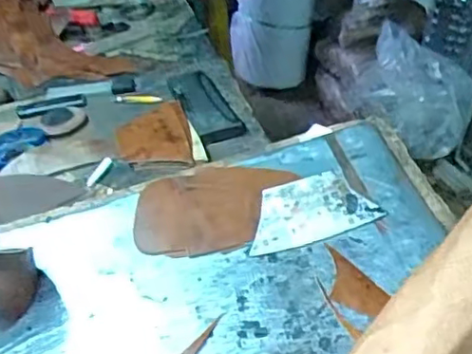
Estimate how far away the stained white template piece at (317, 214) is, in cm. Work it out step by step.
Endpoints: (249, 251), (385, 212)
True size ≈ 13.0 cm
Size in pixels = √((385 - 249)² + (251 - 212)²) = 141 px
Focal length ≈ 610 px
Distance = focal length × true size / size in pixels = 610 × 13.0 / 141 = 56.2 cm
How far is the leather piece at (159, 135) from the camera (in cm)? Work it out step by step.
Endpoints: (114, 137), (192, 137)
True size ≈ 8.9 cm
Size in pixels = 192 - 114 = 78 px
Distance = focal length × true size / size in pixels = 610 × 8.9 / 78 = 69.6 cm
